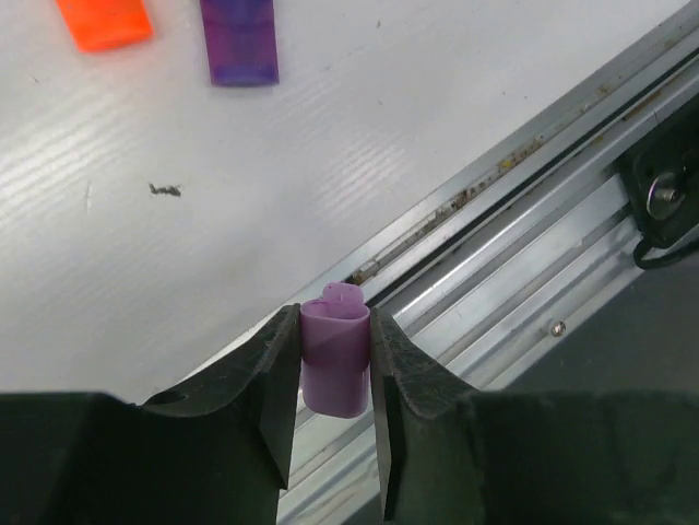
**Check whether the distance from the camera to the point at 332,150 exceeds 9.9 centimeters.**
Yep.

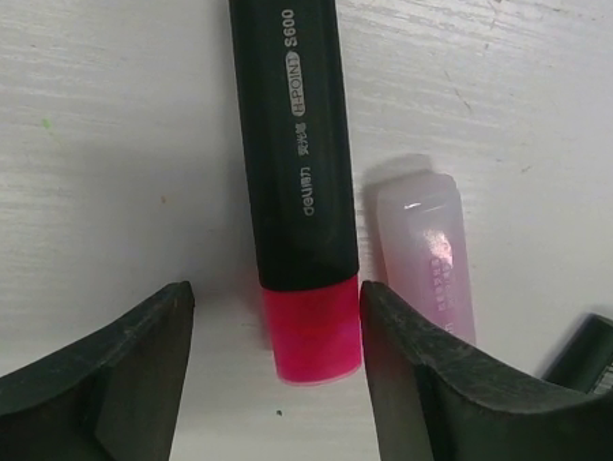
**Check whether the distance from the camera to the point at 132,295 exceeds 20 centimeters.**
Nope.

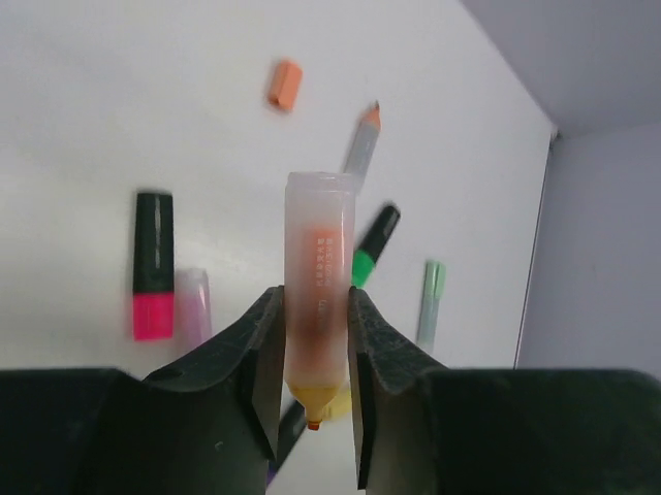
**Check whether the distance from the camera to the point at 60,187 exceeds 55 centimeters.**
Nope.

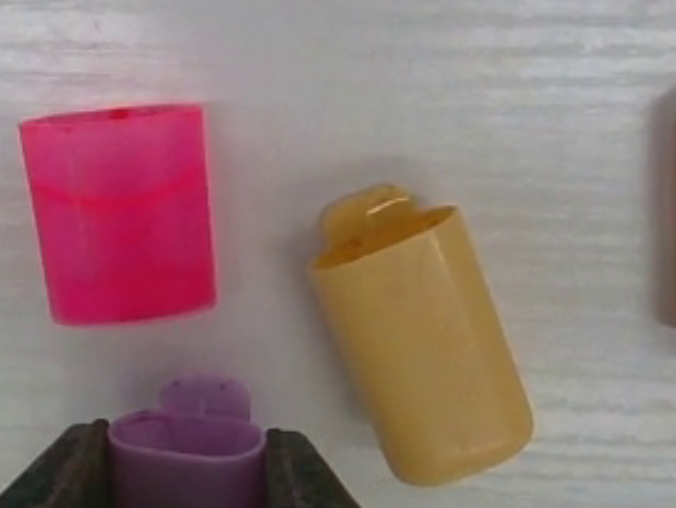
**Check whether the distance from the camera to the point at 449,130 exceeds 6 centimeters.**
Yep.

